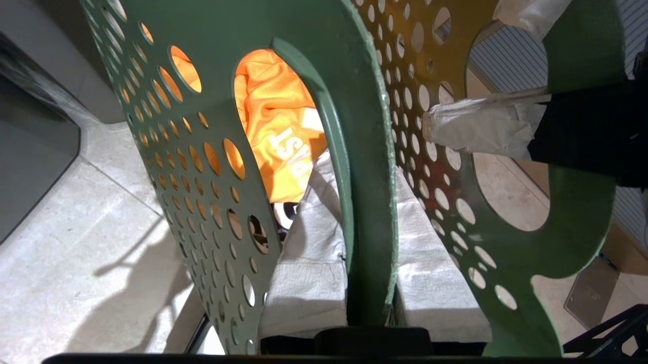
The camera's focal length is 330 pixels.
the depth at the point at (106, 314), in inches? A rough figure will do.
24 in.
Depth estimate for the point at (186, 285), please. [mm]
664 mm.
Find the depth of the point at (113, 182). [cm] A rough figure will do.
66 cm.
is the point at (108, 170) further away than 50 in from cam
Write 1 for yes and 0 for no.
0
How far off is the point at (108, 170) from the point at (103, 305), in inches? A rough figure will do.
10 in.
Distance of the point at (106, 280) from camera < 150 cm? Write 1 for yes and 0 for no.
1
